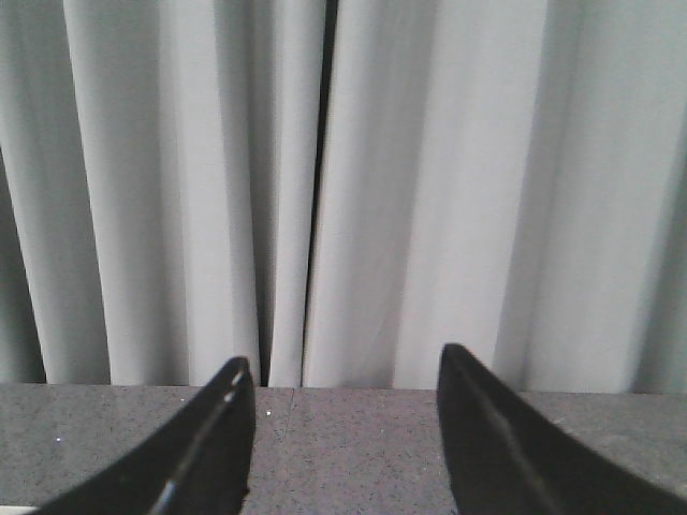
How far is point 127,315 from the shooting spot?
64.1 cm

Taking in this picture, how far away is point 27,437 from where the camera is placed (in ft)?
1.884

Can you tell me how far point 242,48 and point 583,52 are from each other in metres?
0.358

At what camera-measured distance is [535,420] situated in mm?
81

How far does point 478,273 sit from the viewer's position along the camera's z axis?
2.044ft

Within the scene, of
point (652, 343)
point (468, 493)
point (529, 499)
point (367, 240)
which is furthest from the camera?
point (652, 343)

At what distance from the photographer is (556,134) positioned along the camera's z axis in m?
0.588

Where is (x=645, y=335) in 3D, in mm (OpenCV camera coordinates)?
(375, 111, 654)

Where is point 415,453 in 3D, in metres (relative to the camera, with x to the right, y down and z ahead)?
(0.080, 0.219, 0.559)

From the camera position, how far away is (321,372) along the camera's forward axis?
0.660 meters

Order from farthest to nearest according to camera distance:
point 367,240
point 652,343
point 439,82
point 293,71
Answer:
point 652,343 > point 367,240 > point 439,82 > point 293,71

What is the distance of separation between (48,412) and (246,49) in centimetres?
46.5

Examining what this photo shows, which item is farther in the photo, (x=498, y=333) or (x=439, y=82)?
(x=498, y=333)

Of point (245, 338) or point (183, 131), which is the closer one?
point (183, 131)

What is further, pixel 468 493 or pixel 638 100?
pixel 638 100

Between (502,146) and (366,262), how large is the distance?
0.200 m

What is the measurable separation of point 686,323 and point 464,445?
2.311 feet

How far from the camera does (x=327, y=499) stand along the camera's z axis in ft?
1.642

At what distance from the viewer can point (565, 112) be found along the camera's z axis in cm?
58.5

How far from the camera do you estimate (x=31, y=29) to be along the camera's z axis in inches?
21.66

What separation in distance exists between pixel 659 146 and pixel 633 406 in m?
0.306

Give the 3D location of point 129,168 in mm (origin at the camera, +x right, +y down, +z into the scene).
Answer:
(-236, -85, 594)

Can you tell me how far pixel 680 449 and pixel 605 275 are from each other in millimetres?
199
